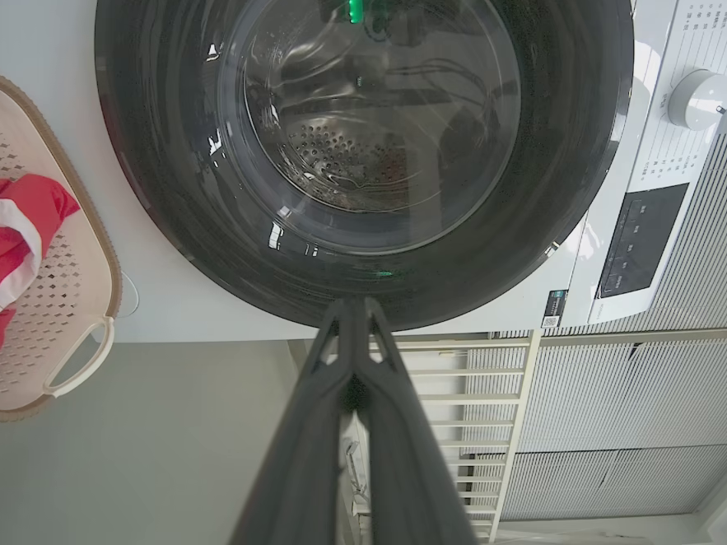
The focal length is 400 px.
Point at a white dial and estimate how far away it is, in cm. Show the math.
Position in the image: (700, 99)
Endpoints: (690, 129), (709, 71)
Size in pixels = sqrt((709 - 690)^2 + (129 - 71)^2) = 61 px
True size ≈ 5.3 cm
Distance from the camera = focal length * true size / size in pixels = 400 * 5.3 / 61 = 34.8 cm
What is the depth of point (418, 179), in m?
0.471
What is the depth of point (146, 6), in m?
0.322
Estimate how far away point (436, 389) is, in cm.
191.0
